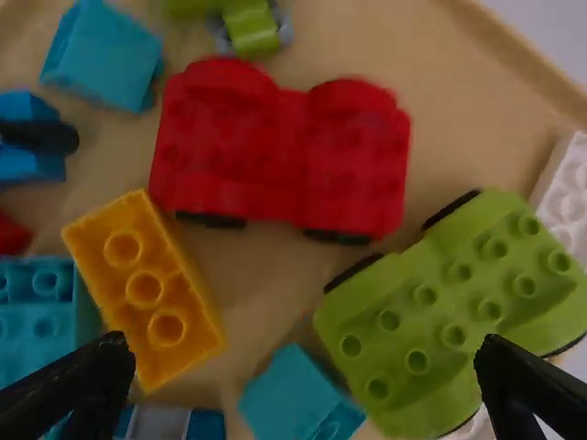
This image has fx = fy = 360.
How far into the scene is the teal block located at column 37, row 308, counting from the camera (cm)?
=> 12.3 cm
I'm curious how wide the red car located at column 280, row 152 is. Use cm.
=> 5.1 cm
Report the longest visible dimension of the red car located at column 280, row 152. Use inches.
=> 3.7 in
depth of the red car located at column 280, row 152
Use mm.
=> 131 mm
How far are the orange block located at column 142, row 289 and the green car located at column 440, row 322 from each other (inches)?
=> 4.2 in
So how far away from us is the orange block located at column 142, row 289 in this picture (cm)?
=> 12.7 cm
